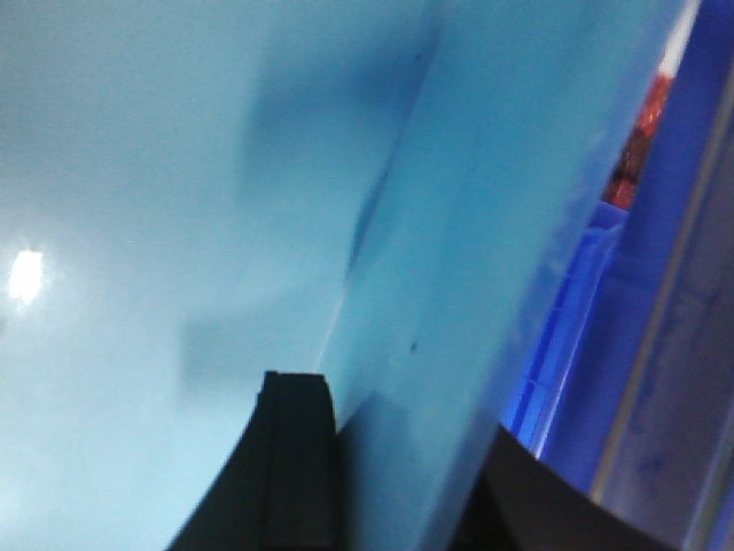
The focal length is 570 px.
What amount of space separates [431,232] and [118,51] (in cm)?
8.8

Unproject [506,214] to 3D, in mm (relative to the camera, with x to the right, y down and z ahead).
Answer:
(18, -5, 71)

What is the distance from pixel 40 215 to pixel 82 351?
0.040m

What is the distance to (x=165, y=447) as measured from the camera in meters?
0.169

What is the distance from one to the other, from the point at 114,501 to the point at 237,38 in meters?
0.134

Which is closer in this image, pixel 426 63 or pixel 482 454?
pixel 482 454

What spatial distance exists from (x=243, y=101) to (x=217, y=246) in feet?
0.134

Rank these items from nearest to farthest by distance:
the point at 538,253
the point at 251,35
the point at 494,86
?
1. the point at 538,253
2. the point at 494,86
3. the point at 251,35

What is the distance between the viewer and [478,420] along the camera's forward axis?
0.065 m

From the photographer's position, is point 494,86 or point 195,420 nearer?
point 494,86

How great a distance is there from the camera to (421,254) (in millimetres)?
104

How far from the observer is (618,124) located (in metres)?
0.062

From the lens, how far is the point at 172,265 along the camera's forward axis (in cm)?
15.8

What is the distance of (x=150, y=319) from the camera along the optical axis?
0.528 ft

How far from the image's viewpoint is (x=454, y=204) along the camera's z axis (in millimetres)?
95

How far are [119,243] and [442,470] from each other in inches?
4.53

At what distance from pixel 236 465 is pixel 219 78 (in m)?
0.100

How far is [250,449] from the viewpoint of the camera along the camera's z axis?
8.5 centimetres

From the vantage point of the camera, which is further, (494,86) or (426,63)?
(426,63)

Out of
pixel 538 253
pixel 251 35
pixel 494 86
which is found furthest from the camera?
pixel 251 35

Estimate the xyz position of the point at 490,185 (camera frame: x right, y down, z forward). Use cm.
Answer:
(1.8, -1.0, 8.1)

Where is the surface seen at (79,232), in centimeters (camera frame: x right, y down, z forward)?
(-7.2, -0.6, 14.4)

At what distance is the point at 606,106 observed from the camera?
0.063 metres
